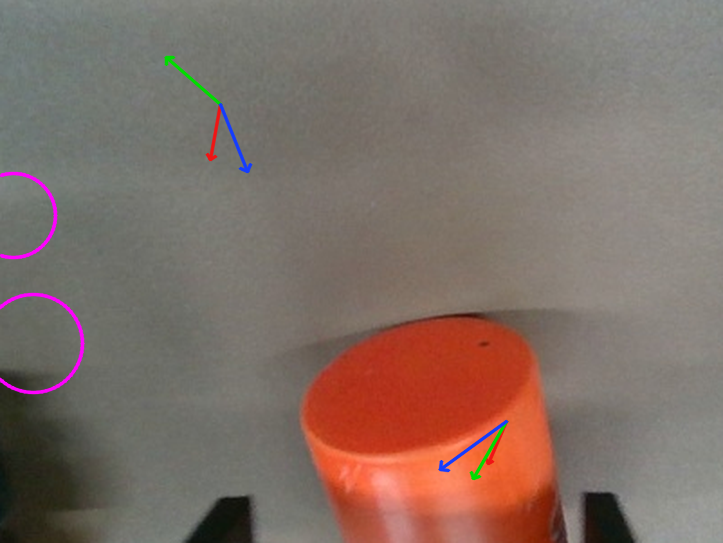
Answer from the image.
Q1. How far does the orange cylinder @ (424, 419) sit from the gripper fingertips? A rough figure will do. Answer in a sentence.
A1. The fingertips are 2 inches from the orange cylinder @ (424, 419).

